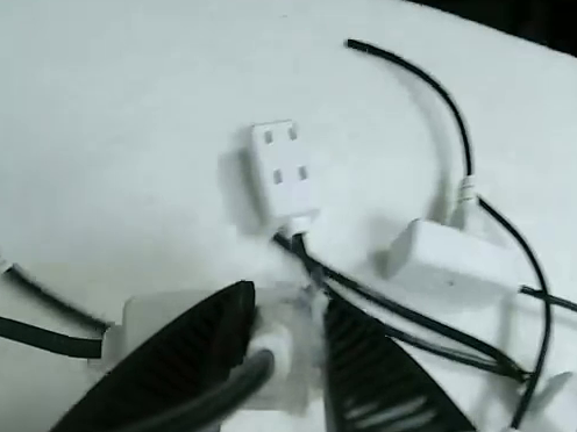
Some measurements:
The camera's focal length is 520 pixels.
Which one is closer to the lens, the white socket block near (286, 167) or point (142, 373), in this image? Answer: Point (142, 373).
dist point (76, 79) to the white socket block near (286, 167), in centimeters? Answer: Approx. 12.3 centimeters.
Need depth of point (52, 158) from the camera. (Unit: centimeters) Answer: Approx. 25.2 centimeters.
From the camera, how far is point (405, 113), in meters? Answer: Approx. 0.285 meters.
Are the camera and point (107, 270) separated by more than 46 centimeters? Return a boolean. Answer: False
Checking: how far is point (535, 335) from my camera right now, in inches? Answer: Approx. 9.2 inches.
